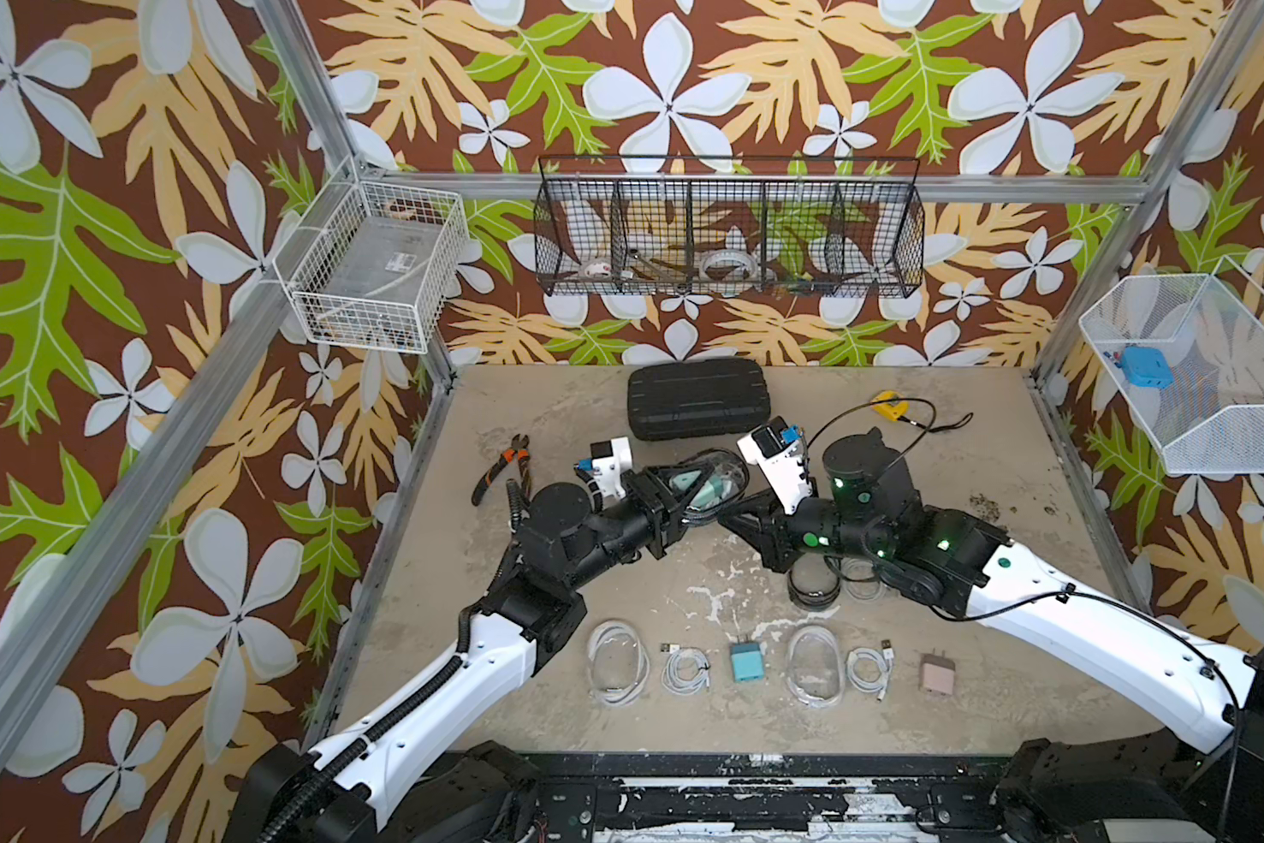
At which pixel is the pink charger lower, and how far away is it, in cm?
(938, 671), 85.5 cm
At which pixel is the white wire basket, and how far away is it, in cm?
(376, 266), 87.0 cm
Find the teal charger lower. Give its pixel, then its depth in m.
(747, 659), 0.864 m
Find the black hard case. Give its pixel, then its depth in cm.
(665, 400), 111.7 cm
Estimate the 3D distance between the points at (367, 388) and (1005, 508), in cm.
105.9
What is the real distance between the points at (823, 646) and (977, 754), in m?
0.23
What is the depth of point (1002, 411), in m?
1.19
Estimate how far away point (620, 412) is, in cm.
116.3
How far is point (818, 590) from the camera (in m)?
0.91
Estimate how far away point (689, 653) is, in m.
0.88
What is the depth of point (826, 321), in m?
1.18
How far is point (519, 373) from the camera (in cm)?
125.4
